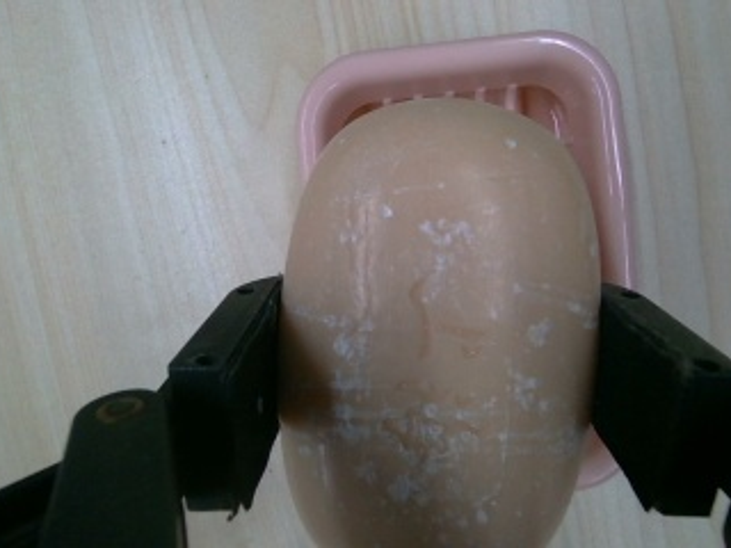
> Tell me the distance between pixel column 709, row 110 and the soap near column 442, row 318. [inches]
Somewhere around 5.6 in.
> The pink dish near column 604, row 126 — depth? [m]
It's 0.122 m away.
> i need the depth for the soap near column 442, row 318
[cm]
The depth is 6.5 cm.
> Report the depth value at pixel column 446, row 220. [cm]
Maybe 6.5 cm.
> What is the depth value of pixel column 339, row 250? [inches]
I'd estimate 2.8 in.
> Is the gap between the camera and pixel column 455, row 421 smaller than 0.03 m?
No.
